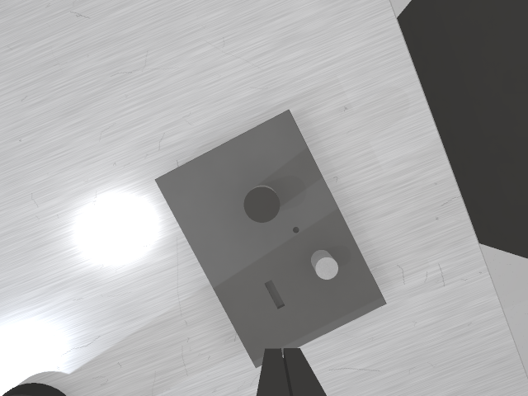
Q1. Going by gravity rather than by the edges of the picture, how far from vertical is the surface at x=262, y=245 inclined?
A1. Approx. 90 deg.

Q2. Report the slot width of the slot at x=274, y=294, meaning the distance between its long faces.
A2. Approx. 0.3 in.

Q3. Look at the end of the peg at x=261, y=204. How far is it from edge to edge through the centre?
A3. Approx. 1.0 in.

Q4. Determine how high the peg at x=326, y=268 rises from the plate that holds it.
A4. Approx. 1.0 in.

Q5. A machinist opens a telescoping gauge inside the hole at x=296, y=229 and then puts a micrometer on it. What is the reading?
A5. Approx. 0.2 in.

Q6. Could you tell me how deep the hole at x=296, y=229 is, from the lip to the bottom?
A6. Approx. 0.2 in.

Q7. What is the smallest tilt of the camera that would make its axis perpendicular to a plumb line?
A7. Approx. 86 deg.

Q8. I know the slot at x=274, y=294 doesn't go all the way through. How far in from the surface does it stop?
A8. Approx. 0.2 in.

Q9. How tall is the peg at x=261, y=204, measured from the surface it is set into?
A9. Approx. 1.5 in.

